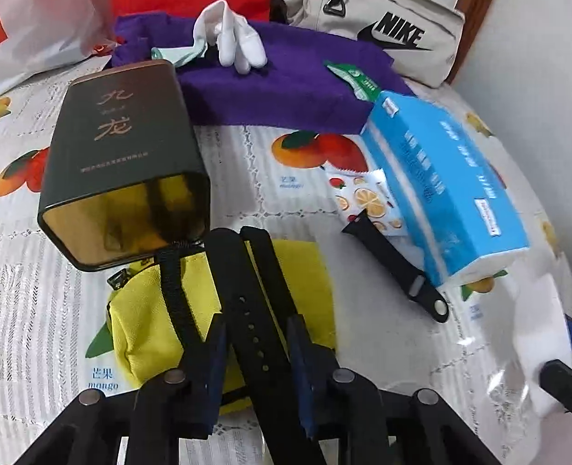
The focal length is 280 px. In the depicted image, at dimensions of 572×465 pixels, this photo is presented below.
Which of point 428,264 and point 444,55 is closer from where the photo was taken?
point 428,264

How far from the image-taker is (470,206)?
0.497 feet

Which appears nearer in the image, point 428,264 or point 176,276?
point 176,276

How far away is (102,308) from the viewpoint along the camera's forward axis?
0.124 meters

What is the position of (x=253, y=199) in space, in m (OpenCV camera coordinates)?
(-0.021, -0.022, 0.185)

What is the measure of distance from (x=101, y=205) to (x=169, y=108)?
6.2cm

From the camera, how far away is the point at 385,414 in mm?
65

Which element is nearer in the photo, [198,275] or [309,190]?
[198,275]

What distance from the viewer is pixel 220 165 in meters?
0.195

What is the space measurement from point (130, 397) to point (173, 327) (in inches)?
1.64

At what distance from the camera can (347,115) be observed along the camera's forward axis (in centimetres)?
23.2

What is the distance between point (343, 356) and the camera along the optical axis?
0.141 meters

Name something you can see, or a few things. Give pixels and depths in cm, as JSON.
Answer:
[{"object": "black strap", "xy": [257, 327], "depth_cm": 10.6}]

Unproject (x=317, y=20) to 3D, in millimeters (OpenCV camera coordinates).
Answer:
(55, -312, 330)

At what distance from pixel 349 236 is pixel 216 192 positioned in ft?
0.307

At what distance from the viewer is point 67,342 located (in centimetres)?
10.7

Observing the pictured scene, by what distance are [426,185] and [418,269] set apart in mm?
58

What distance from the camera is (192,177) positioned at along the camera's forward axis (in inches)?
4.37
